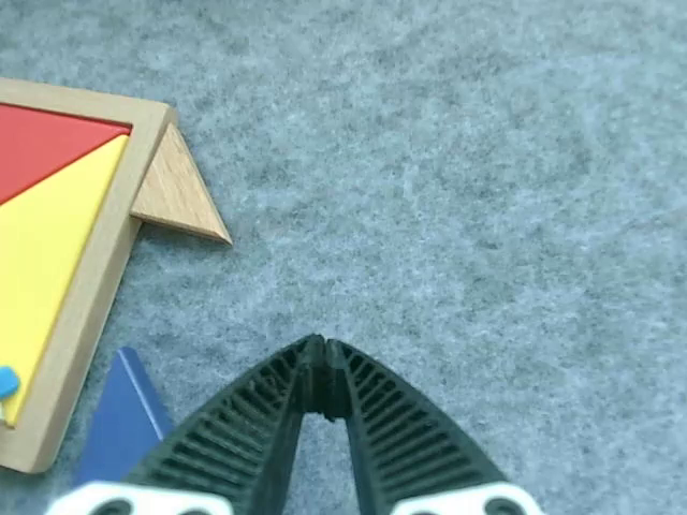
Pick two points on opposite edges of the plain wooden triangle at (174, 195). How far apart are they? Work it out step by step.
Actual size ≈ 2.4 cm
Edge pixels: (133, 215), (203, 182)
Size in pixels = √((203 − 133)² + (215 − 182)²) = 77 px
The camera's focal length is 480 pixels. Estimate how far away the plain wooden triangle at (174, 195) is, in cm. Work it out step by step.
Depth = focal length × actual size / size in pixels = 480 × 2.4 / 77 = 15.0 cm
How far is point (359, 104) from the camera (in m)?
0.166
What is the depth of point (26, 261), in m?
0.154
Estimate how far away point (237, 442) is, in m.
0.089
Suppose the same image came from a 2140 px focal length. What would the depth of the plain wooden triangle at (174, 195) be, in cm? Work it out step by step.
Depth = focal length × actual size / size in pixels = 2140 × 2.4 / 77 = 66.7 cm
